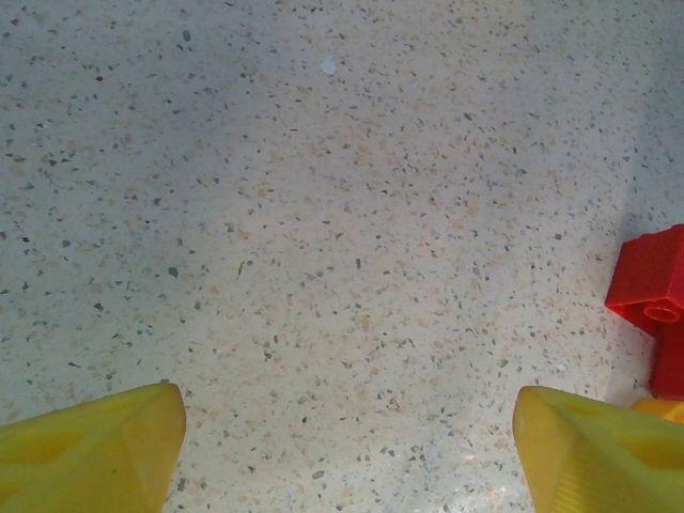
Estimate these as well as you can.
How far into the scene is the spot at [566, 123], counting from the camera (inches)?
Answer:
8.8 inches
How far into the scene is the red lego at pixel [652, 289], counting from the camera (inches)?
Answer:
7.1 inches
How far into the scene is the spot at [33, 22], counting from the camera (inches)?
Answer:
6.5 inches
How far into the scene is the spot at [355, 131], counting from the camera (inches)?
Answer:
7.5 inches
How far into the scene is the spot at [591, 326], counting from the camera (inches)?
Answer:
7.7 inches
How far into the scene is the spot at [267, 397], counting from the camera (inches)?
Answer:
6.1 inches
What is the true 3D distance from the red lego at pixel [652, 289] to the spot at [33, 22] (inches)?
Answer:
11.1 inches
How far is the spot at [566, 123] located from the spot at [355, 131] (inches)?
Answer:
4.8 inches
